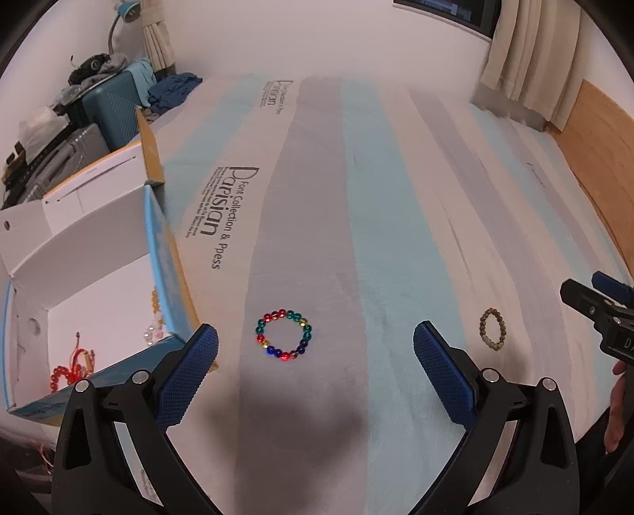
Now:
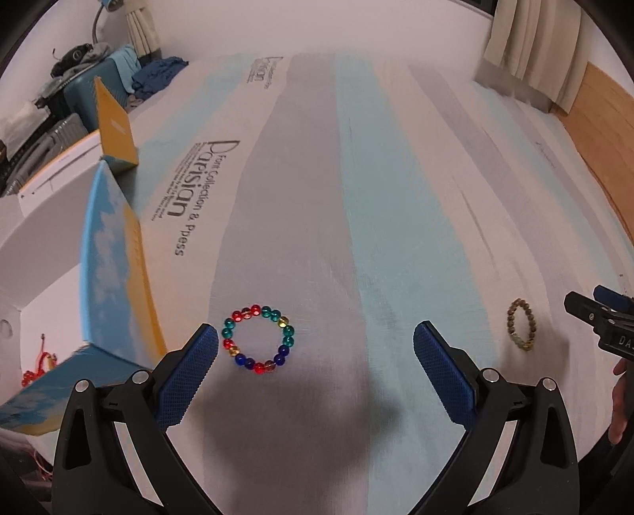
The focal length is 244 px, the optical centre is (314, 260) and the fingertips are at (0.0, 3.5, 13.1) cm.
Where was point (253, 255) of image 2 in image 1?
[278, 270]
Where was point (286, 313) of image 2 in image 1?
[305, 315]
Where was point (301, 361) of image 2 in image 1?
[316, 353]
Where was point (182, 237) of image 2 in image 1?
[217, 253]
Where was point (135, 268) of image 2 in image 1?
[180, 278]
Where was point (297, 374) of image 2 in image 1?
[313, 362]
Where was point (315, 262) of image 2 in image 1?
[327, 276]
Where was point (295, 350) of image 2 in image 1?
[312, 343]
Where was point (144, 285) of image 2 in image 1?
[186, 292]
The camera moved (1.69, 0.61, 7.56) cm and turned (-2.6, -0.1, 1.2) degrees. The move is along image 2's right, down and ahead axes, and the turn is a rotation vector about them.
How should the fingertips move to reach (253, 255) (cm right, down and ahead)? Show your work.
Same point in image 1: (278, 270)
Lens distortion: small
Without the rotation = (278, 270) rotated by (2.6, 0.1, -1.2) degrees = (279, 260)
Parallax in x = 279 − 253 = 26 px
Pixels from centre = 279 − 314 = -35 px
Depth = (focal length × move right − pixels from centre × move ahead) ÷ parallax = (244 × 1.69 − (-35) × 7.56) ÷ 26 = (412.36 − (-264.6)) ÷ 26 = 676.96 ÷ 26 = 26.0 cm
Right of the camera = (x − centre x) × depth ÷ focal length = (253 − 314) × 26.0 ÷ 244 = -6.5 cm
Down from the camera = (y − centre y) × depth ÷ focal length = (255 − 260) × 26.0 ÷ 244 = -0.5 cm
Offset = (right, down, depth) − fingertips = (-6.5, -0.5, 26.0) − (0.0, 3.5, 13.1) = (-6.5, -4.0, 12.9) cm
If I closed now, would that point be between the fingertips? no
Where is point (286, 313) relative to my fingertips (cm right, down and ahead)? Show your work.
Same point in image 1: (305, 315)
Lens distortion: small
Without the rotation = (305, 315) rotated by (2.6, 0.1, -1.2) degrees = (307, 304)
Parallax in x = 307 − 286 = 21 px
Pixels from centre = 307 − 314 = -7 px
Depth = (focal length × move right − pixels from centre × move ahead) ÷ parallax = (244 × 1.69 − (-7) × 7.56) ÷ 21 = (412.36 − (-52.92)) ÷ 21 = 465.28 ÷ 21 = 22.2 cm
Right of the camera = (x − centre x) × depth ÷ focal length = (286 − 314) × 22.2 ÷ 244 = -2.5 cm
Down from the camera = (y − centre y) × depth ÷ focal length = (313 − 260) × 22.2 ÷ 244 = 4.8 cm
Offset = (right, down, depth) − fingertips = (-2.5, 4.8, 22.2) − (0.0, 3.5, 13.1) = (-2.5, 1.3, 9.1) cm
If I closed now, would that point be between the fingertips? no
